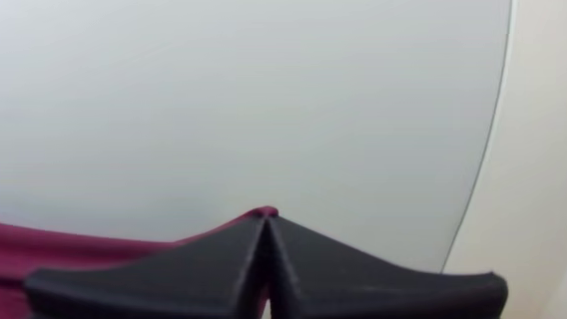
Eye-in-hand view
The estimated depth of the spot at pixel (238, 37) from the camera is 46.2 centimetres.
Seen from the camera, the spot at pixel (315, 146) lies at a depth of 55.2 centimetres.
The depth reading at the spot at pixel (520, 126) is 68.7 centimetres.
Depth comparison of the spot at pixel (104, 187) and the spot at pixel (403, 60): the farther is the spot at pixel (403, 60).
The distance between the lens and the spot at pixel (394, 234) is 67.0 centimetres.
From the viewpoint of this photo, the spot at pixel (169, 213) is 51.7 centimetres away.
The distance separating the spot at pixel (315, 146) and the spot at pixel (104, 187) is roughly 34.2 centimetres.
